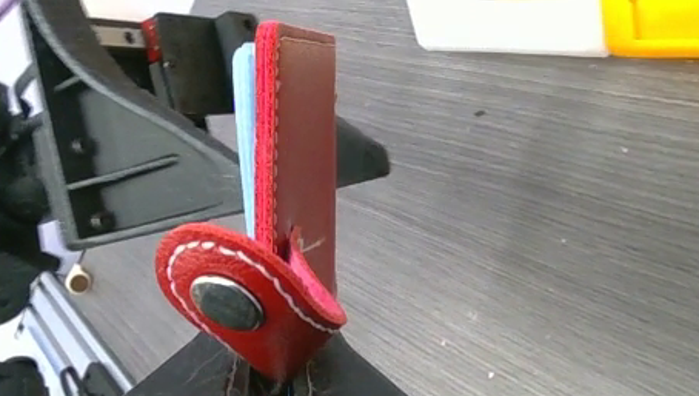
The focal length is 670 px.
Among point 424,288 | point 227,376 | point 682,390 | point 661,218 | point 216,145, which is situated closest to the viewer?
point 227,376

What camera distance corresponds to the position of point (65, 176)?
0.242m

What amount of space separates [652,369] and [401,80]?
24.4cm

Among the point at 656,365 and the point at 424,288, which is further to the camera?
the point at 424,288

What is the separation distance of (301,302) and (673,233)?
270 mm

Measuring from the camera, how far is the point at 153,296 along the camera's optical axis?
592mm

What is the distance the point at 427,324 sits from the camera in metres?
0.385

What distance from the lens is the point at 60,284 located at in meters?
0.734

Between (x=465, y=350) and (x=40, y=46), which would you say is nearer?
(x=40, y=46)

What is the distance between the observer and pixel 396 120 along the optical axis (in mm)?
453

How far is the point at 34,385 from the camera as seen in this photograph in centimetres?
47.6

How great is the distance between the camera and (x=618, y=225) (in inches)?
13.02

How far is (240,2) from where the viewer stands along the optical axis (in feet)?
2.115

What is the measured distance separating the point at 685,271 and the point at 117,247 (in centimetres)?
53.0

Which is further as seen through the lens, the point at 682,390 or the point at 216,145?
the point at 682,390

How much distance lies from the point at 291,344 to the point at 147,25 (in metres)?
0.248

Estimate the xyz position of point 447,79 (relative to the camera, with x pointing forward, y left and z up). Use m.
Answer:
(0.434, -0.061, 0.075)

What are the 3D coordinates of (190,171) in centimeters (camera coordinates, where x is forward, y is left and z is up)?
(23.1, 5.6, 0.9)

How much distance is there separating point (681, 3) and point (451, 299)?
0.182m

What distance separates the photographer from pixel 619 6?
31.2 centimetres

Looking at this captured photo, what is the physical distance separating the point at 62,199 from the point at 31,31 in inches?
2.50

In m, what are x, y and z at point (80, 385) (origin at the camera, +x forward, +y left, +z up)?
(0.610, 0.258, -0.180)

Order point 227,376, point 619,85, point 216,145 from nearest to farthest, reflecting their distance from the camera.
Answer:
point 227,376, point 216,145, point 619,85
